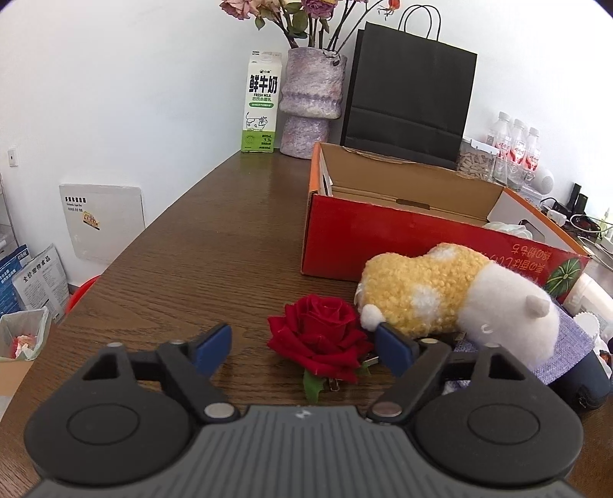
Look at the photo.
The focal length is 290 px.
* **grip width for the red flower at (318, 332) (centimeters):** 4.7
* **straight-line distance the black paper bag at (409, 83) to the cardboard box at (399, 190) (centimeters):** 27.4
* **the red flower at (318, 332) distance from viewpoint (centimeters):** 14.1
